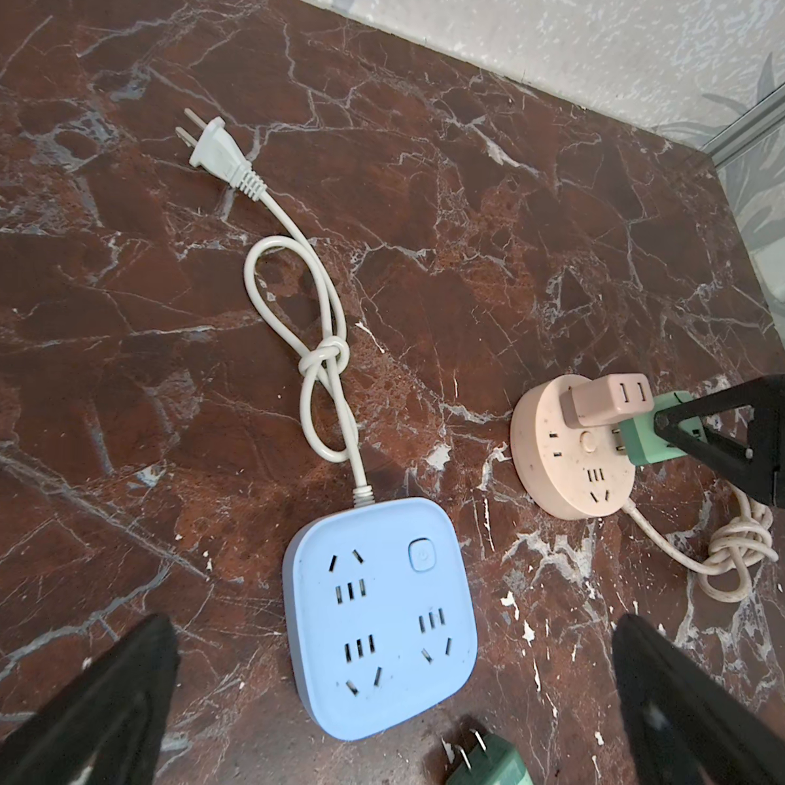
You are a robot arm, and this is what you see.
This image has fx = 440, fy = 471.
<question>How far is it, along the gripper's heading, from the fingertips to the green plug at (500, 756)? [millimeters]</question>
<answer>70</answer>
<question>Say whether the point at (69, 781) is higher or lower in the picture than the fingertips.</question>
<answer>lower</answer>
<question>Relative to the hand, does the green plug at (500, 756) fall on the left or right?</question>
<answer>right</answer>
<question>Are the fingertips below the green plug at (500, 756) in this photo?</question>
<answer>no</answer>
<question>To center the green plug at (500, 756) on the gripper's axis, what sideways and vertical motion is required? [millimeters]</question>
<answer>right 57 and down 187</answer>
